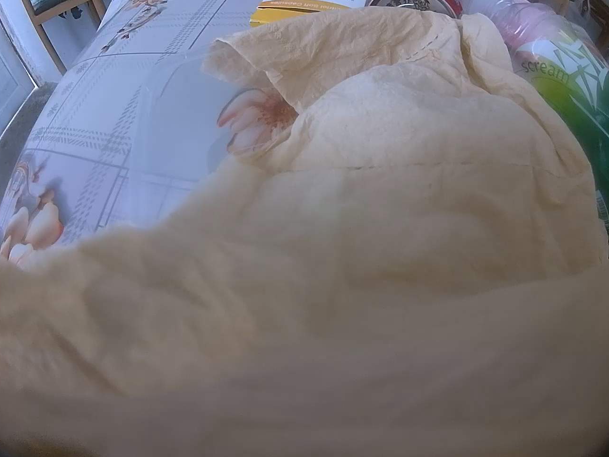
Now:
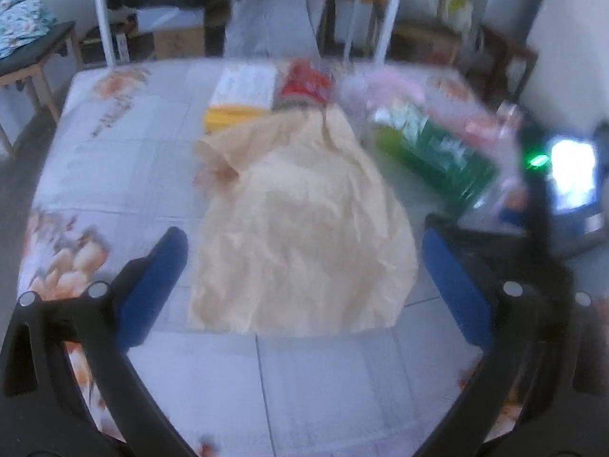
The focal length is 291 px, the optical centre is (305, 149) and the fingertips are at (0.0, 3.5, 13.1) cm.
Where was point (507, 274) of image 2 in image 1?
out of view
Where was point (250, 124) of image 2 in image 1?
[321, 21]
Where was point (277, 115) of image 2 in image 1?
[373, 12]
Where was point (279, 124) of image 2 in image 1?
[378, 27]
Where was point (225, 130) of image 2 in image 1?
[272, 28]
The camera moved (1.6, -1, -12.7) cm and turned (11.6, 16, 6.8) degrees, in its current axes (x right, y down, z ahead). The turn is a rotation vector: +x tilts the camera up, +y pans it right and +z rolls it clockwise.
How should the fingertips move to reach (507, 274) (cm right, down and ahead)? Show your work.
In image 1: out of view, so can't triangulate
Depth by eye: about 13.6 cm
Right of the camera: about 12.5 cm
Down from the camera: about 7.8 cm
From the fingertips = (right, down, depth) - fingertips = (12.5, 7.8, 13.6) - (0.0, 3.5, 13.1) = (12.5, 4.3, 0.5) cm
Between the fingers? no
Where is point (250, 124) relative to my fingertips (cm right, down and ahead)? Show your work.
In image 1: (321, 21)
Lens distortion: too large to triangulate
Depth by eye: about 25.2 cm
Right of the camera = (x - centre x) * depth / focal length = (250 - 305) * 25.2 / 291 = -4.8 cm
Down from the camera = (y - centre y) * depth / focal length = (124 - 149) * 25.2 / 291 = -2.2 cm
From the fingertips = (right, down, depth) - fingertips = (-4.8, -2.2, 25.2) - (0.0, 3.5, 13.1) = (-4.8, -5.7, 12.1) cm
Between the fingers? no
